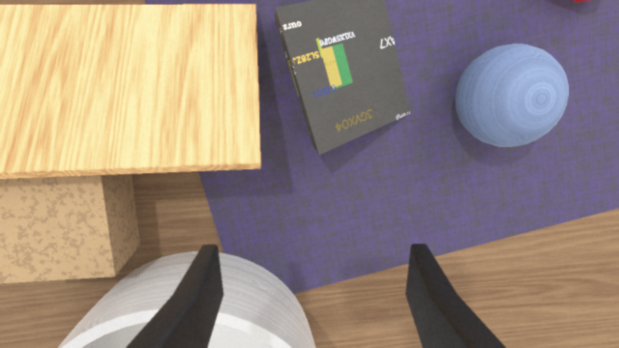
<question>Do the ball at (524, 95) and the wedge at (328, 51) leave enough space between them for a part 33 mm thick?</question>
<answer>no</answer>
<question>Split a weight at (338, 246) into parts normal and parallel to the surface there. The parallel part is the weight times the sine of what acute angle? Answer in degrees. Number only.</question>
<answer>0</answer>
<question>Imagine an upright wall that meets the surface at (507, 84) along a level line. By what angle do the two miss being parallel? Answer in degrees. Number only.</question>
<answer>53</answer>
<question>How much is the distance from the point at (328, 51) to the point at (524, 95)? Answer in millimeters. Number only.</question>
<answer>76</answer>
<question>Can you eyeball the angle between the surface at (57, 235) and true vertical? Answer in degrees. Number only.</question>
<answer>90</answer>
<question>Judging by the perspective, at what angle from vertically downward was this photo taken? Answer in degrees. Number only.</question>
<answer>14</answer>
